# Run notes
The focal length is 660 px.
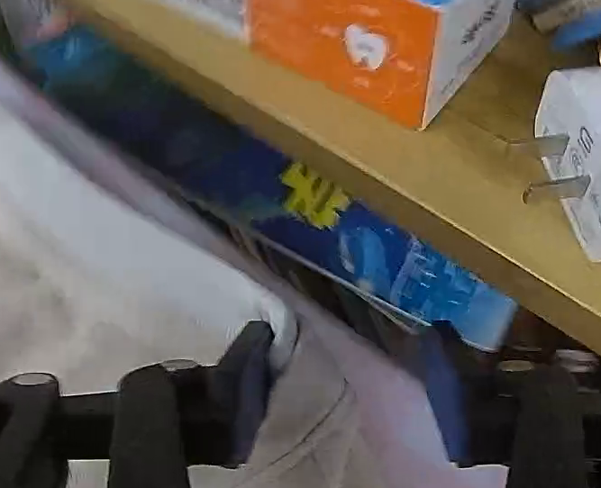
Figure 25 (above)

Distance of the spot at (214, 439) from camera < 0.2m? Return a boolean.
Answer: true
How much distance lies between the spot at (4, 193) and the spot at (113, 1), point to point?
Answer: 0.069m
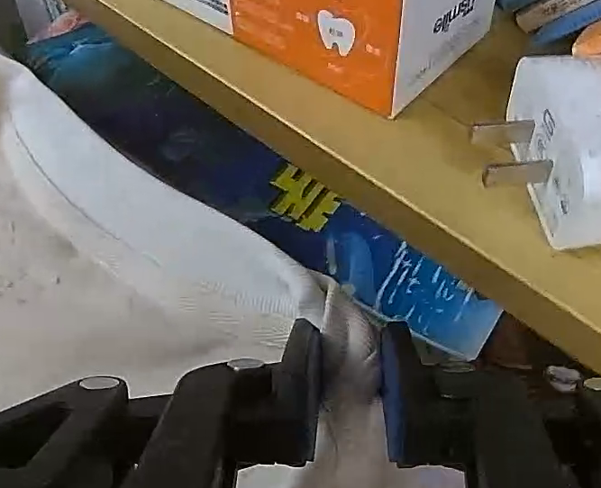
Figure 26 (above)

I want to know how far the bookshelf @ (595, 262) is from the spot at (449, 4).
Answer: 0.072m
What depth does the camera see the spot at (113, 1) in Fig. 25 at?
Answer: 0.197m
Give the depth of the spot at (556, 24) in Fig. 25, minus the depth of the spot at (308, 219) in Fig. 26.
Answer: -0.087m
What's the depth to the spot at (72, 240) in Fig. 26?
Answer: 0.169m
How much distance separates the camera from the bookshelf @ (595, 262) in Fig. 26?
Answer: 0.142m
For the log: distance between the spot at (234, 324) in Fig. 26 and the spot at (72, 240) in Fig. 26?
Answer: 0.050m
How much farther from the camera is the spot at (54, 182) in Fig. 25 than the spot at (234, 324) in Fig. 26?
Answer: 0.033m
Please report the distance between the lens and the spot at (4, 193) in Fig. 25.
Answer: 0.193m
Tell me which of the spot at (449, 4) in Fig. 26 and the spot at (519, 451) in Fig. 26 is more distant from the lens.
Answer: the spot at (449, 4) in Fig. 26
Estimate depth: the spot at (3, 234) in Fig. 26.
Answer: 0.173m
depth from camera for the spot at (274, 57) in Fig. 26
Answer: 0.180m
